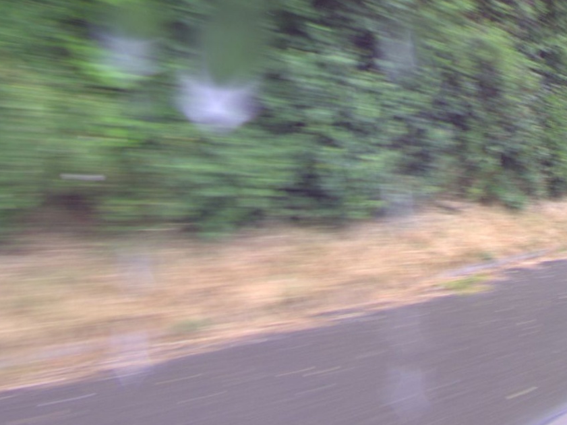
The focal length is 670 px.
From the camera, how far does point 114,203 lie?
511 cm

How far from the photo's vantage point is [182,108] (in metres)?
5.34

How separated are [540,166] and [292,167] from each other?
16.2 feet

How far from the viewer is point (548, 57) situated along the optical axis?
970cm

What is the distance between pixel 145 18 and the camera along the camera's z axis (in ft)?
16.9

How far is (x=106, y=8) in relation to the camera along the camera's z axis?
513 cm

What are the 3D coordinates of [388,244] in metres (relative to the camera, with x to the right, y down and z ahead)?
(1.07, 0.31, 6.80)

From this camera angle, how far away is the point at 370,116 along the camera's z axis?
6.78 m

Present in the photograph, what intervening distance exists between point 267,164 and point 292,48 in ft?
5.15

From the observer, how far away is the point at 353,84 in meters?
6.63

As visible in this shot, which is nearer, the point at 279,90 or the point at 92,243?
the point at 92,243

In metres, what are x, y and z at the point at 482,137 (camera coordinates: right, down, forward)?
(2.53, -0.92, 8.44)

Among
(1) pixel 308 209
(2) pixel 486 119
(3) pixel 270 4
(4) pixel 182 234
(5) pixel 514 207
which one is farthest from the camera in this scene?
(5) pixel 514 207

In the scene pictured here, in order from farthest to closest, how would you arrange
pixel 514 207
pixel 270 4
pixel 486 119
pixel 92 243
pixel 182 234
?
pixel 514 207, pixel 486 119, pixel 270 4, pixel 182 234, pixel 92 243

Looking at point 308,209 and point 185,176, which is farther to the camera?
point 308,209

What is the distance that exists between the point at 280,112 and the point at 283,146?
1.18ft

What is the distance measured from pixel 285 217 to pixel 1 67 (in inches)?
114

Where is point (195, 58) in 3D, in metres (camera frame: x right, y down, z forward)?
(-0.76, -1.29, 5.71)

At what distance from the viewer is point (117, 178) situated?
5.14m

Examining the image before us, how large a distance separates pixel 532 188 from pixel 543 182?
0.28 m

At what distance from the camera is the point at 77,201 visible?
17.8 feet

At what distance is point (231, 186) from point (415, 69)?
2.87 meters

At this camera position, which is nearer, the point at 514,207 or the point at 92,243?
the point at 92,243
